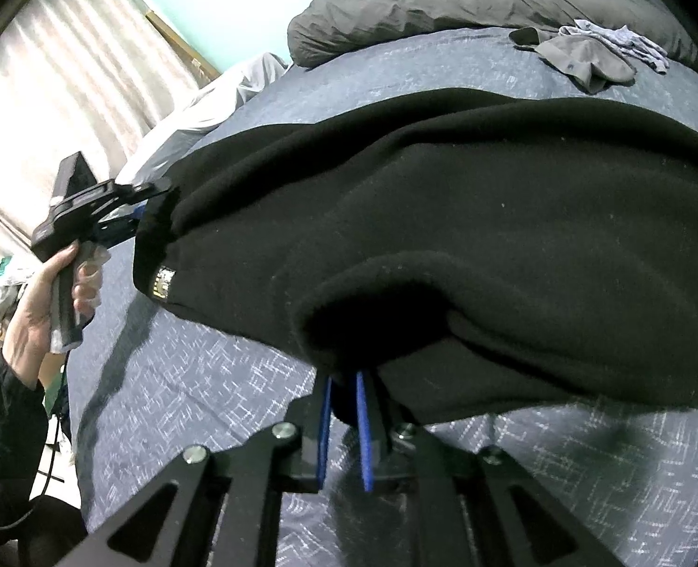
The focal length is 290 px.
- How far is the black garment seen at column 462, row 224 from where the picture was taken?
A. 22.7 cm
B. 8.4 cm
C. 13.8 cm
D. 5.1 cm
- C.
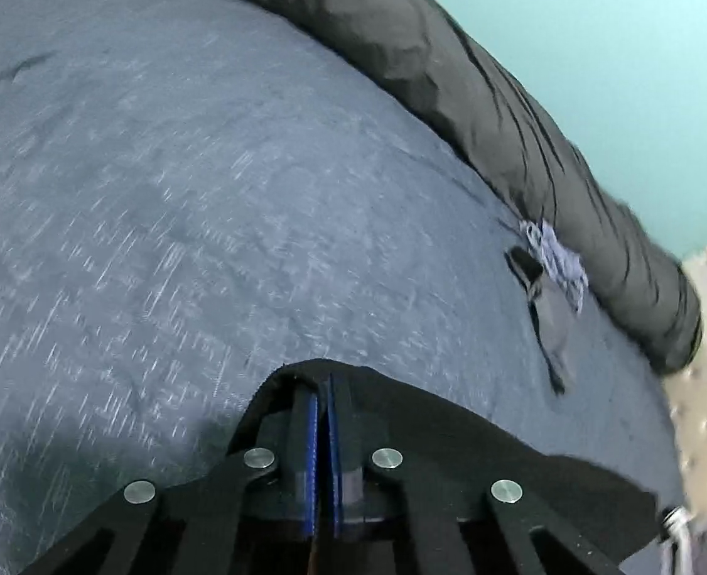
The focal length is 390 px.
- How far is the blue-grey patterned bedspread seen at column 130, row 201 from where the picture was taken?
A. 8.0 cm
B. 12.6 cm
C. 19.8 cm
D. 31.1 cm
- C.
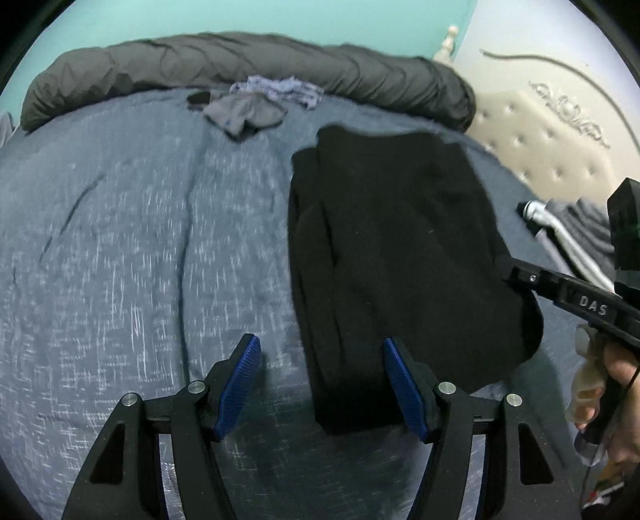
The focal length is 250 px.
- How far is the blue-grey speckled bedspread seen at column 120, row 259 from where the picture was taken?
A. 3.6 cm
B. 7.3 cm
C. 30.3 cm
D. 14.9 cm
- D.
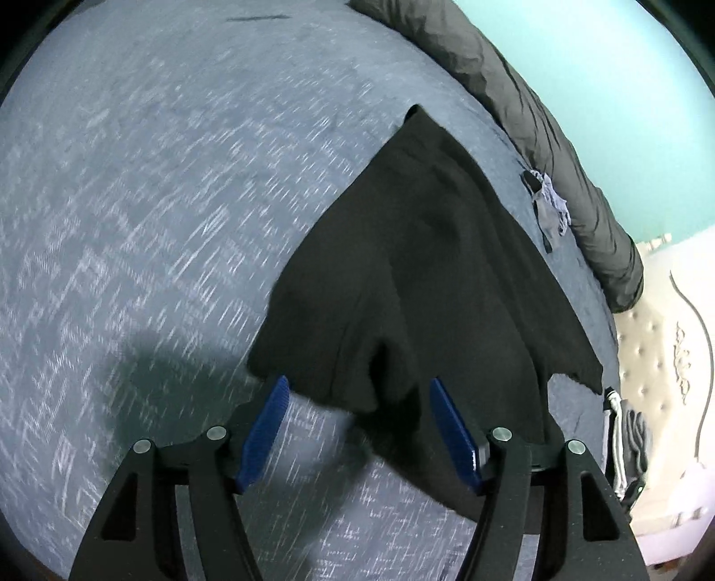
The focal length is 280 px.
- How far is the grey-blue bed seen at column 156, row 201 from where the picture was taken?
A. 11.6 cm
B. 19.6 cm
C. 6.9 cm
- A.
